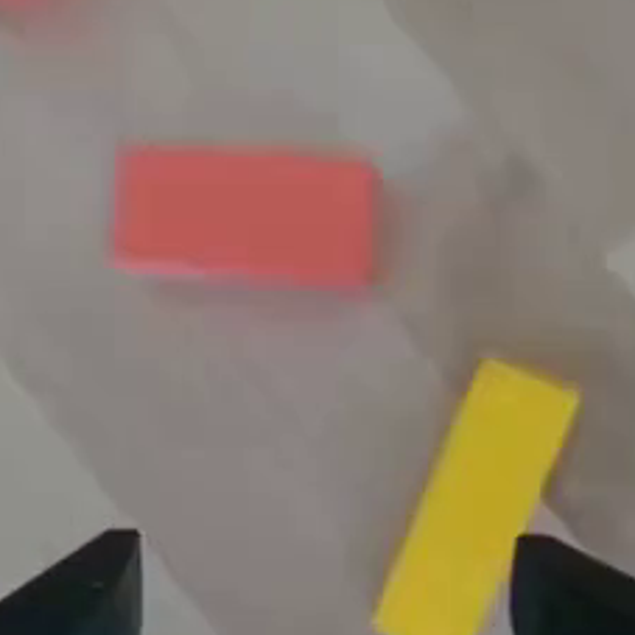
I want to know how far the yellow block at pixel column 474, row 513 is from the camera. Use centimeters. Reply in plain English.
Maybe 22.5 centimetres.

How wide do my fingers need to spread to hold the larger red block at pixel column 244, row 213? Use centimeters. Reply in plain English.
I'd say 3.0 centimetres.

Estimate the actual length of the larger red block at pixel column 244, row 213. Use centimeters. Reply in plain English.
close to 6.4 centimetres

